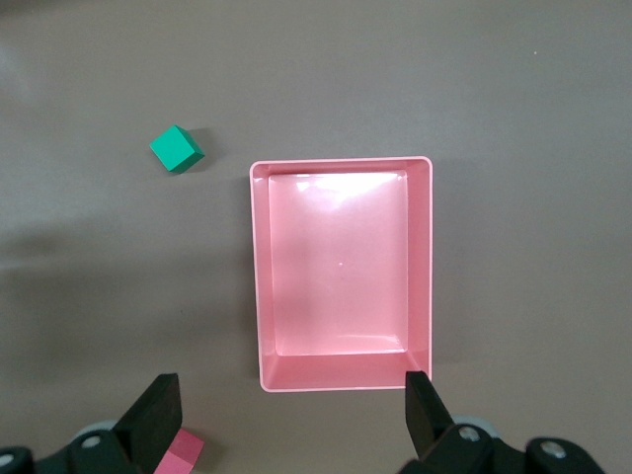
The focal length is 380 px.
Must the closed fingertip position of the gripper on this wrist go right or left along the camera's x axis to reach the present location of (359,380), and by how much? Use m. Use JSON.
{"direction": "right", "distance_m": 0.071}

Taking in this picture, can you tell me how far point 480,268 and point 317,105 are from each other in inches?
14.37

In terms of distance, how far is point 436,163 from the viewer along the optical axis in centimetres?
59.5

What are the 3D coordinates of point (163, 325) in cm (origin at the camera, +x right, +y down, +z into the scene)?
(-25.6, 14.4, 63.0)

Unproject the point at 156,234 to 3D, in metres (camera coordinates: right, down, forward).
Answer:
(-0.260, -0.007, 0.613)

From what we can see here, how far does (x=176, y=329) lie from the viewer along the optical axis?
0.631 m

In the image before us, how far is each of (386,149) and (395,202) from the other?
84 mm

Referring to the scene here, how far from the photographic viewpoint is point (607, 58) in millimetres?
574

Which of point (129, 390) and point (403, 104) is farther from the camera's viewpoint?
point (129, 390)

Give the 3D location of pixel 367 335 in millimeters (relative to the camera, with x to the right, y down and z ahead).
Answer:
(81, 159, 627)

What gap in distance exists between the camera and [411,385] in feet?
0.453

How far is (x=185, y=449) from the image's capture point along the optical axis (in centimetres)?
61.6

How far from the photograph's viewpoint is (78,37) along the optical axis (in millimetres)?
580

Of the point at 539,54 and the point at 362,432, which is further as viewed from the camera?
the point at 362,432

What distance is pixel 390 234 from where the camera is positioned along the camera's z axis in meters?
0.607

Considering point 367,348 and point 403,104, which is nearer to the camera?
point 403,104

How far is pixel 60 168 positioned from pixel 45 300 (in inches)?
8.67

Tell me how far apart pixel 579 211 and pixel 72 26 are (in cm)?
83.8

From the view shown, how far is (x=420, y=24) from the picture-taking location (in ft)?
1.878

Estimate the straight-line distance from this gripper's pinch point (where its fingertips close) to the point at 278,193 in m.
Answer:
0.461

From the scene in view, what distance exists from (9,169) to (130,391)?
1.348ft

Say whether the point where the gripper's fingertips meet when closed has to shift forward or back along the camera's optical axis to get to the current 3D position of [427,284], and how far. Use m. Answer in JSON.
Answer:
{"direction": "forward", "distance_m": 0.368}

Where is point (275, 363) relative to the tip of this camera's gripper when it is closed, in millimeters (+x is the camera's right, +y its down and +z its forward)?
(-58, 139, 440)

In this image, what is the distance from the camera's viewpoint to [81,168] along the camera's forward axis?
1.976 ft

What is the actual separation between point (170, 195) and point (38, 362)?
369 millimetres
